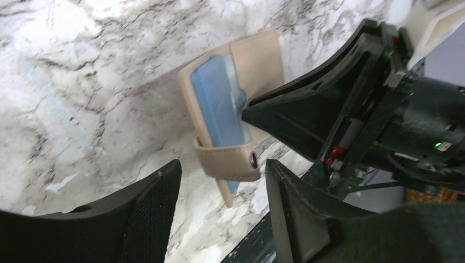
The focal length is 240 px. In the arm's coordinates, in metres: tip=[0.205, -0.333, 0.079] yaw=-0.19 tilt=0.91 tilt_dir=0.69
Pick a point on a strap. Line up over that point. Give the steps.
Strap: pixel (230, 159)
Where the gripper would land: (215, 160)
Offset right in the image ≈ 0.005 m
Offset up in the image ≈ 0.002 m
Image right, in the arm's axes = (cos(yaw), sin(yaw)) = (cos(-0.19), sin(-0.19)) = (0.982, -0.189)
Image up, in the arm's axes = (-sin(yaw), cos(yaw)) = (0.189, 0.982)
Move = offset right × image right + offset up × image up = 0.005 × (0.982, -0.189) + 0.002 × (0.189, 0.982) = (0.005, 0.001) m
Target = tip + move = (0.205, -0.333) + (0.005, 0.001) = (0.210, -0.332) m
Length of the move = √(0.005² + 0.001²) = 0.005 m
Lined up already (within 0.02 m)? 0.005 < 0.02, so yes
